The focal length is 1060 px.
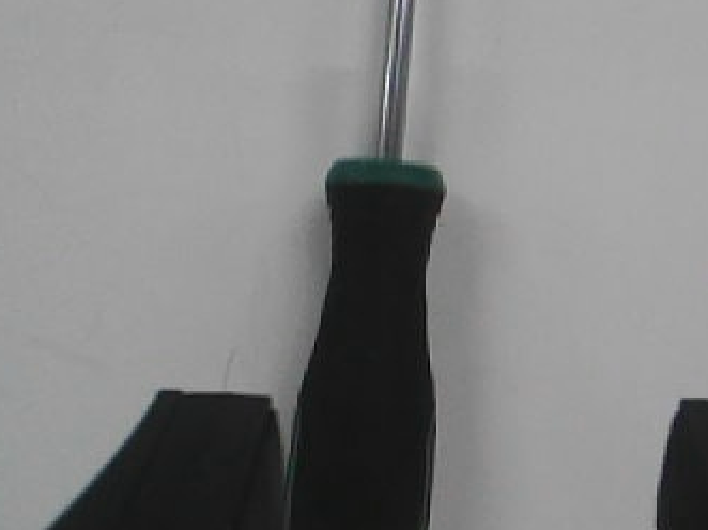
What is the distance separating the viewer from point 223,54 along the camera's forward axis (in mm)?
241

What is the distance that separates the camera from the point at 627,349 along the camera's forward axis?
23.0 centimetres

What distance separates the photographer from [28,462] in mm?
247

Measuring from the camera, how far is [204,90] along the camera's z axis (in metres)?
0.242

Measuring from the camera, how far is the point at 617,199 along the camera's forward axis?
0.230m

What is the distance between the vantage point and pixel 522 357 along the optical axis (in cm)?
23.3

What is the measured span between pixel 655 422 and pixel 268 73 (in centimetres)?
11.6

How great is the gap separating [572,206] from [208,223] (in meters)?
0.081

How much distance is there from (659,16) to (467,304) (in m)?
0.078

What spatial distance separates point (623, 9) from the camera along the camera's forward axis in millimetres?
230

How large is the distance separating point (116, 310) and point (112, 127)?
41 mm

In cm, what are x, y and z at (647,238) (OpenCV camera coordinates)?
(6.5, -0.6, 23.0)

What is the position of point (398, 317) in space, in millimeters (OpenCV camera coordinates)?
(9, 10, 205)

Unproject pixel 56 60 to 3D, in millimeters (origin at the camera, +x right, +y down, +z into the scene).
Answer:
(-66, -46, 246)

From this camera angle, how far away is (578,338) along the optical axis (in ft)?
0.761

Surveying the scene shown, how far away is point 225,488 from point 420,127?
150 mm

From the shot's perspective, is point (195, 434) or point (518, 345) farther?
point (518, 345)

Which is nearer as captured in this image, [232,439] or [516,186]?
[232,439]

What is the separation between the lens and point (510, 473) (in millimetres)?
234

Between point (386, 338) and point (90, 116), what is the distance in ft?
0.295

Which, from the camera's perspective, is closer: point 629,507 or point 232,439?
point 232,439
